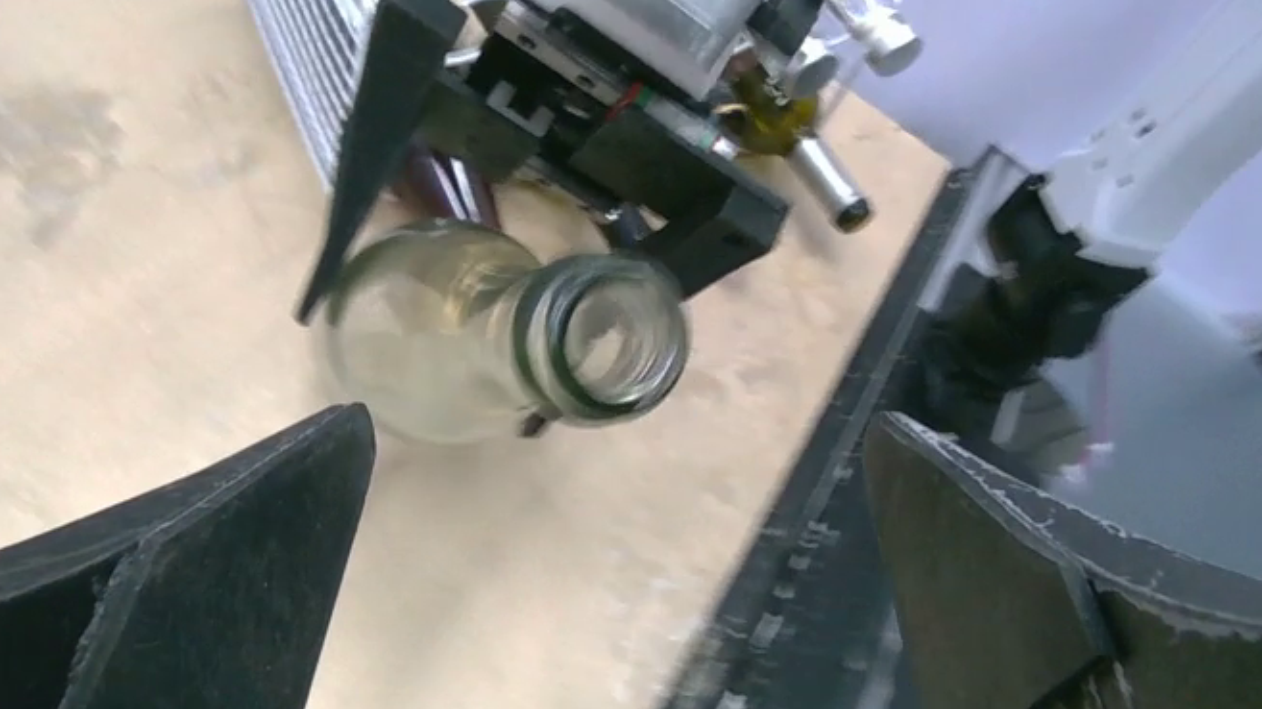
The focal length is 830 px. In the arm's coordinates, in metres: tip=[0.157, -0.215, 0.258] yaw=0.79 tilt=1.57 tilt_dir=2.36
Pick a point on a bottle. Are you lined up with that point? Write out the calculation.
Bottle: at (577, 362)
Where the gripper would land if lowered vertically: below the picture
Offset right in the picture ≈ -0.011 m
Offset up in the picture ≈ 0.005 m
Picture right, in the arm's axes = (cos(yaw), sin(yaw)) = (cos(0.79), sin(0.79)) = (0.704, 0.710)
Picture up, in the arm's axes = (-sin(yaw), cos(yaw)) = (-0.710, 0.704)
Move = offset right × picture right + offset up × picture up = -0.011 × (0.704, 0.710) + 0.005 × (-0.710, 0.704) = (-0.011, -0.004) m
Target = tip + move = (0.157, -0.215) + (-0.011, -0.004) = (0.146, -0.219) m
Distance to move = √((-0.011)² + (-0.004)²) = 0.012 m
Lined up (within 0.02 m)? 0.012 < 0.02, so yes
